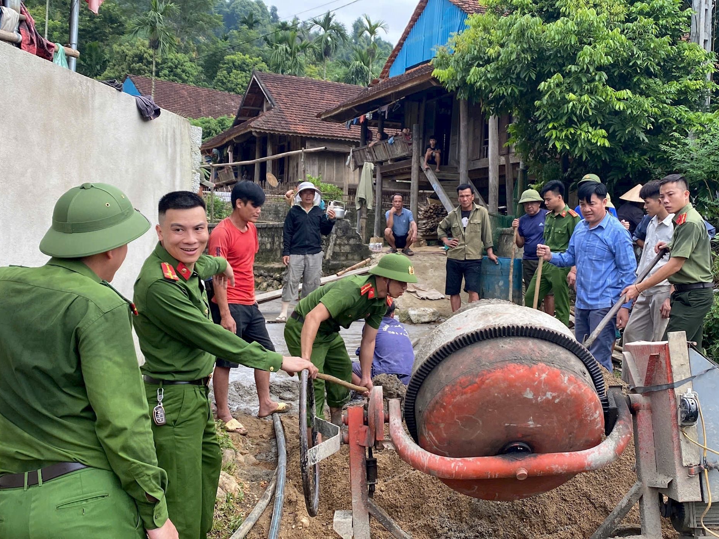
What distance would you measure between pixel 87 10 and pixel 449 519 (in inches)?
1347

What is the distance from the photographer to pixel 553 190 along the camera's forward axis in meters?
6.74

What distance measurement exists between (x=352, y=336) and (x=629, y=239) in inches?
165

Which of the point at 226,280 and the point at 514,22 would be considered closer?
the point at 226,280

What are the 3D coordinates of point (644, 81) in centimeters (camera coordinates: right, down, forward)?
(407, -268, 879)

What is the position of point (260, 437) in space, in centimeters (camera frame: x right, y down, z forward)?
(-75, 129, 492)

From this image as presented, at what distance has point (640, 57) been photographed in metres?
8.77

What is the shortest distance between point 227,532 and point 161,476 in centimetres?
162

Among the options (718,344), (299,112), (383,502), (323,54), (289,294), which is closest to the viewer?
(383,502)

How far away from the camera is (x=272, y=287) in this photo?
15.2 meters

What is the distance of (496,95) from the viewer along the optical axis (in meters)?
9.91

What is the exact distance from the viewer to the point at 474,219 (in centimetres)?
848

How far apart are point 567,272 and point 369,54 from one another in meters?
39.4

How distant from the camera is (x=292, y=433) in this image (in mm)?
4926

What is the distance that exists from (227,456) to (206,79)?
1466 inches

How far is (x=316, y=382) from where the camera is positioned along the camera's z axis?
4461 mm

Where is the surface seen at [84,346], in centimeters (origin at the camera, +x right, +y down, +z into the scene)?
(-79, 22, 189)

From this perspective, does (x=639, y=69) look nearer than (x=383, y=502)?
No

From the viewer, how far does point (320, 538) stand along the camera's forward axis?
11.2 feet

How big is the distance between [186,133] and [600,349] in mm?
4457

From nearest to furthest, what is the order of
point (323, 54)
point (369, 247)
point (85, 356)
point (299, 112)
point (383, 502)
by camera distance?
point (85, 356), point (383, 502), point (369, 247), point (299, 112), point (323, 54)

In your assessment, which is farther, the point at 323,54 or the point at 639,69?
the point at 323,54

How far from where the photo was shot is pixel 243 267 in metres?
5.38
